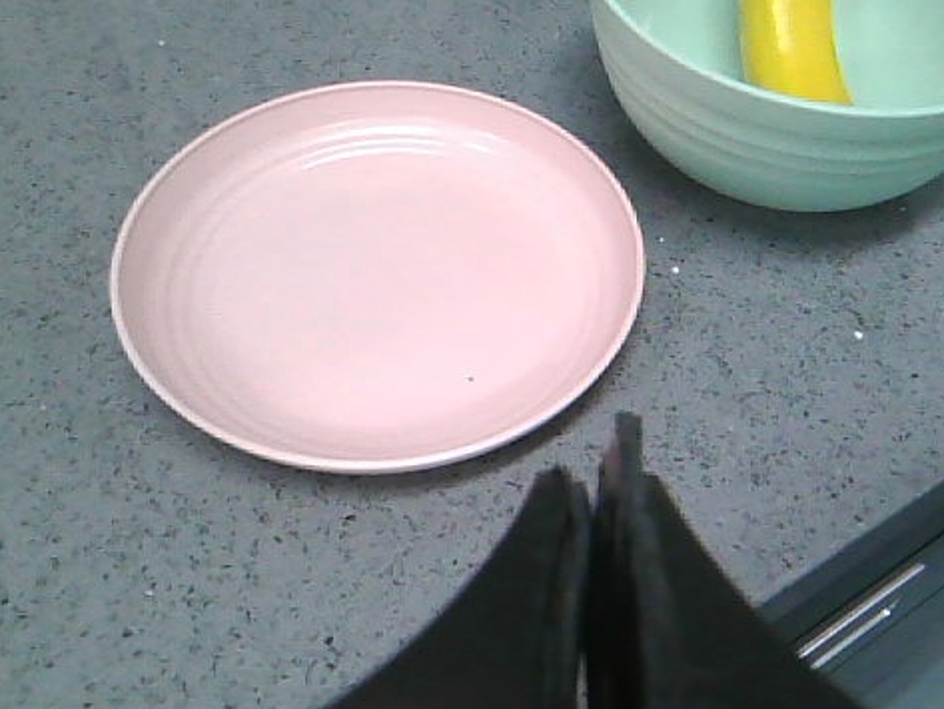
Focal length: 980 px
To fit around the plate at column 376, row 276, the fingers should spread 0.192 m.
